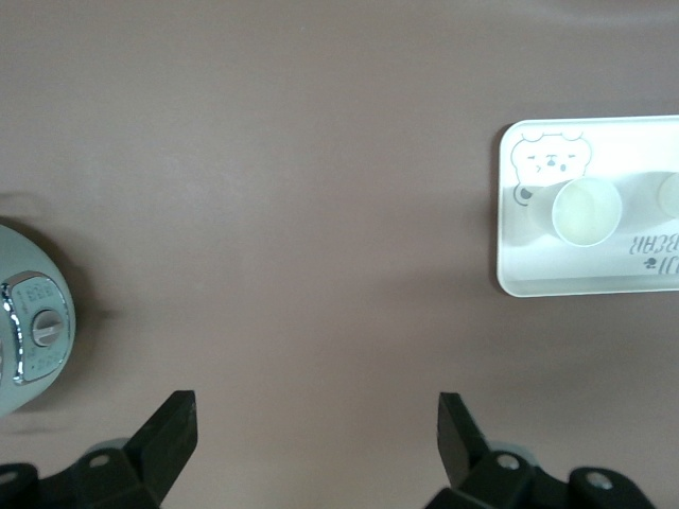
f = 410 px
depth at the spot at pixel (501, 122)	508 millimeters.
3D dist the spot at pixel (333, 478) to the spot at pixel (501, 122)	529 millimeters.
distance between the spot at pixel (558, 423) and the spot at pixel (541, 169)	352 millimeters.
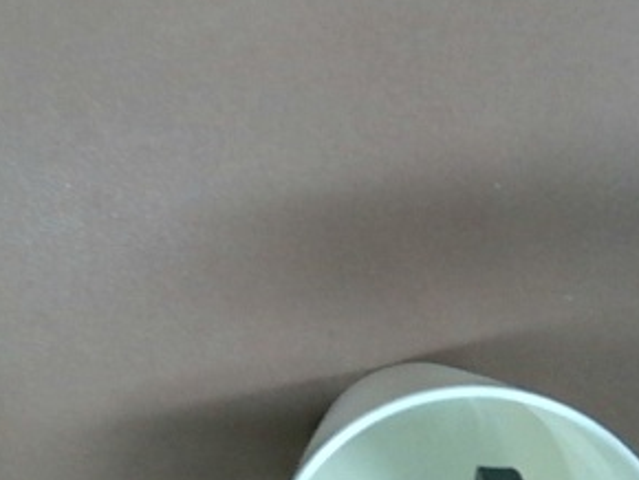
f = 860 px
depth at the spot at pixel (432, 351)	238 millimeters.
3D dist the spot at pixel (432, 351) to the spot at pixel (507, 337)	21 millimeters.
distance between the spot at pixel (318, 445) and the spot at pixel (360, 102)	103 millimeters.
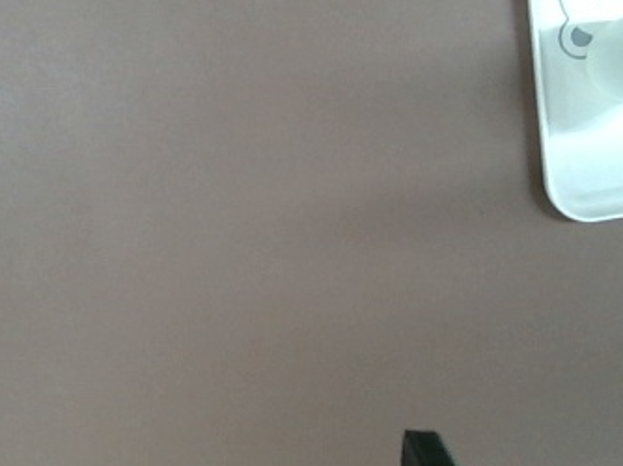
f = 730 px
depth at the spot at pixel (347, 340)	558 millimeters.
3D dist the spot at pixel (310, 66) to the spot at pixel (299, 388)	243 millimeters.
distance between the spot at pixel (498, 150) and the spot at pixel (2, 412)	424 millimeters.
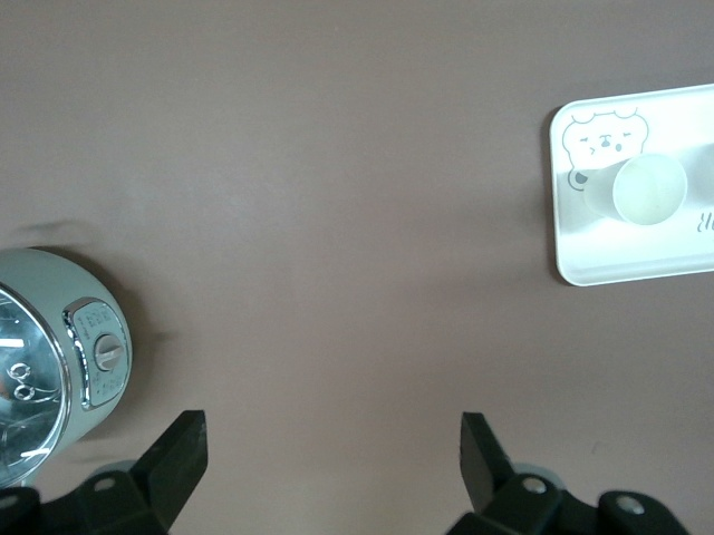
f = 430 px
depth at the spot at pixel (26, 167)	529 millimeters.
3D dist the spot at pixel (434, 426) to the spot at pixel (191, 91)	521 millimeters.
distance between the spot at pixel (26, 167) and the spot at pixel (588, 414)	784 millimeters.
